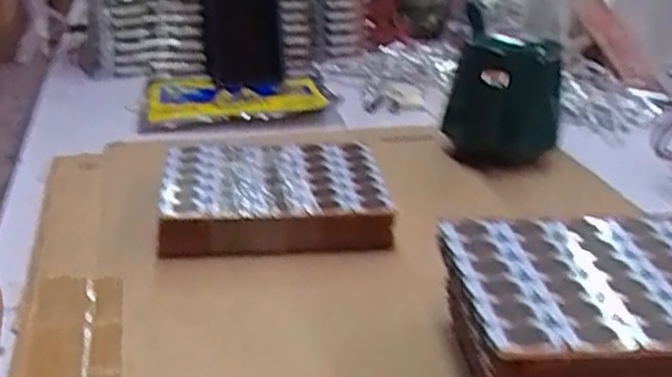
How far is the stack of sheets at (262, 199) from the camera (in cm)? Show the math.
Edge pixels: (157, 203), (390, 196)
Physical span ≈ 16.2 cm
Span in pixels = √((390 − 157)² + (203 − 196)²) = 233 px
Focal length ≈ 780 px
Depth = focal length × physical span ÷ span in pixels = 780 × 16.2 ÷ 233 = 54.2 cm
